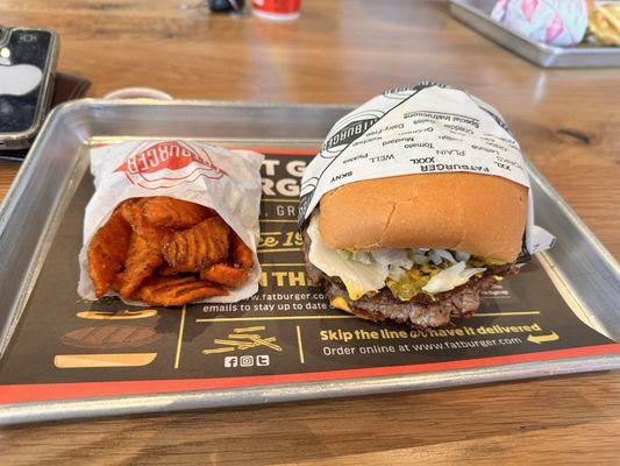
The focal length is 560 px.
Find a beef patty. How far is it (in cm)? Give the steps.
Location: (418, 304)
Edge pixels: (308, 281), (515, 272)
Span in pixels = √((515 - 308)² + (281 - 272)²) = 207 px
True span ≈ 11.3 cm
Depth = focal length × true span / span in pixels = 560 × 11.3 / 207 = 30.6 cm
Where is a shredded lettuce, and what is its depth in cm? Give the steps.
Location: (393, 268)
Edge pixels: (310, 259), (498, 261)
Span in pixels = √((498 - 310)² + (261 - 259)²) = 188 px
True span ≈ 10.2 cm
Depth = focal length × true span / span in pixels = 560 × 10.2 / 188 = 30.4 cm
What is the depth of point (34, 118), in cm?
37.2
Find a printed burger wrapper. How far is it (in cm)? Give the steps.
Location: (418, 146)
Edge pixels: (325, 143), (520, 150)
Span in pixels = √((520 - 325)² + (150 - 143)²) = 195 px
True span ≈ 10.7 cm
Depth = focal length × true span / span in pixels = 560 × 10.7 / 195 = 30.7 cm
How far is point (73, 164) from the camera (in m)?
0.380
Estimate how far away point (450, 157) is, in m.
0.287
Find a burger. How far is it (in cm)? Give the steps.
Location: (414, 245)
Edge pixels: (307, 263), (524, 226)
Span in pixels = √((524 - 307)² + (263 - 226)²) = 220 px
True span ≈ 11.4 cm
Depth = focal length × true span / span in pixels = 560 × 11.4 / 220 = 29.0 cm
